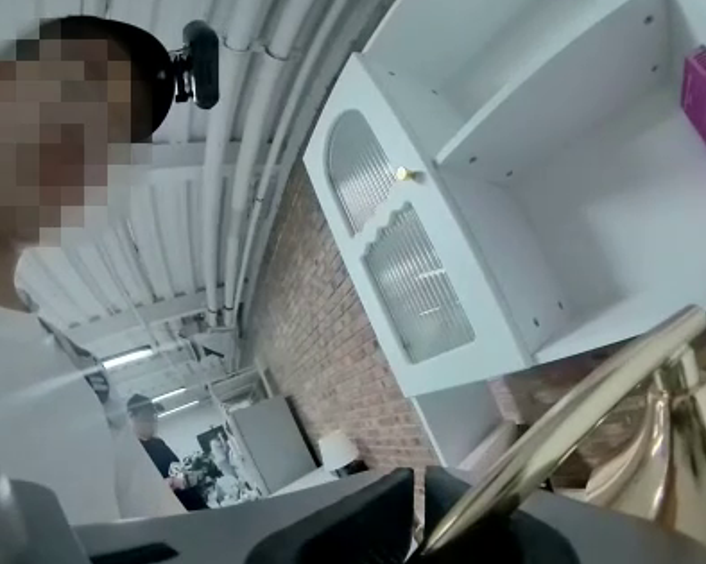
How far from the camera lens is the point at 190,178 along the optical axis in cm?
159.8

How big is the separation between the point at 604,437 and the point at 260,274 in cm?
257.0

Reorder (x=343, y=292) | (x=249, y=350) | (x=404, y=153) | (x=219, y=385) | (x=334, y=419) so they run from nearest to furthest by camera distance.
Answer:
(x=404, y=153) < (x=343, y=292) < (x=334, y=419) < (x=219, y=385) < (x=249, y=350)

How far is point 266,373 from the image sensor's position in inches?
123.84

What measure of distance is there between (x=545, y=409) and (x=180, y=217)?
257.4 cm

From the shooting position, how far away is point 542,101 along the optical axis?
0.284 meters

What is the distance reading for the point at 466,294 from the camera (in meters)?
0.349

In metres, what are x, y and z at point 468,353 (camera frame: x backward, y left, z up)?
(-0.361, -0.168, -0.103)

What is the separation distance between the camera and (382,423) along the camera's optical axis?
1.228 meters

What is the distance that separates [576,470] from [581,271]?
555 mm

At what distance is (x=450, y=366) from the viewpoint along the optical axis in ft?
1.305

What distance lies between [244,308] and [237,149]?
6.795ft

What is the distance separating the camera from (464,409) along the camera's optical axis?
1.768 feet

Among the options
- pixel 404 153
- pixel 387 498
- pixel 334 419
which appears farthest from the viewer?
pixel 334 419

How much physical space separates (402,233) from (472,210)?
127 mm

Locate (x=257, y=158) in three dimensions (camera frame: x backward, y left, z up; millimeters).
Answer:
(-1488, 537, 679)

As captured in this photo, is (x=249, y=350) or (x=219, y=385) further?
(x=249, y=350)

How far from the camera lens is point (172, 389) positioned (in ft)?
12.944

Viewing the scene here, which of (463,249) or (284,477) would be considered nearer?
(463,249)

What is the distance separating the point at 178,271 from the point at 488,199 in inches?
119.47

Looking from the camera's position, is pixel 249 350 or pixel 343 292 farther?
pixel 249 350

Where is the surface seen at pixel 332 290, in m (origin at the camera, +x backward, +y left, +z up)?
(-1.403, 0.105, -0.044)

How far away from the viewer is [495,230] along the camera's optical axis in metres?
0.384
